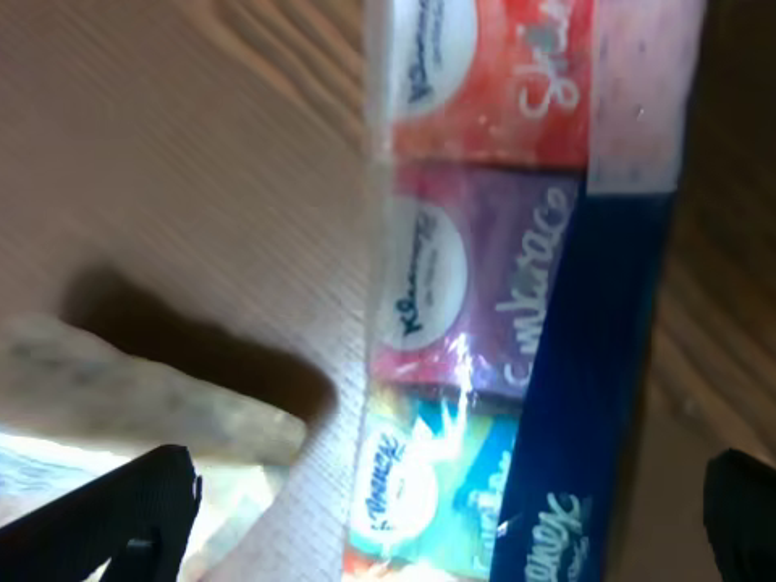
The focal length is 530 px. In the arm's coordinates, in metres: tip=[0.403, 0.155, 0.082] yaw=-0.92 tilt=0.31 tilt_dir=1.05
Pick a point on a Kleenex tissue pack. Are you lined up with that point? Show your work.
Kleenex tissue pack: at (529, 89)
Going straight down, the gripper lands at: (460, 408)
Error right in the picture ~ 0.014 m
Error up in the picture ~ 0.074 m
Picture right, in the arm's axes = (cos(yaw), sin(yaw)) = (cos(-0.92), sin(-0.92)) = (0.606, -0.796)
Picture up, in the arm's axes = (-sin(yaw), cos(yaw)) = (0.796, 0.606)
Move = error right * picture right + error up * picture up = 0.014 * (0.606, -0.796) + 0.074 * (0.796, 0.606) = (0.067, 0.034) m
Target = tip + move = (0.403, 0.155) + (0.067, 0.034) = (0.470, 0.189) m
Distance to move = sqrt(0.067**2 + 0.034**2) = 0.075 m
Lined up (within 0.02 m)? 0.075 >= 0.02, so no
